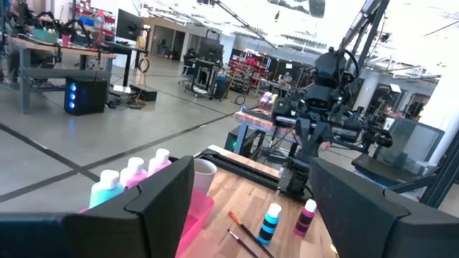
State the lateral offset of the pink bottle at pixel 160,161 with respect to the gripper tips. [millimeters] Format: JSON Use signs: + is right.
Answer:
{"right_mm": -167}
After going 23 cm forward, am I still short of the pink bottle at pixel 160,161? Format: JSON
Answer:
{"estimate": true}
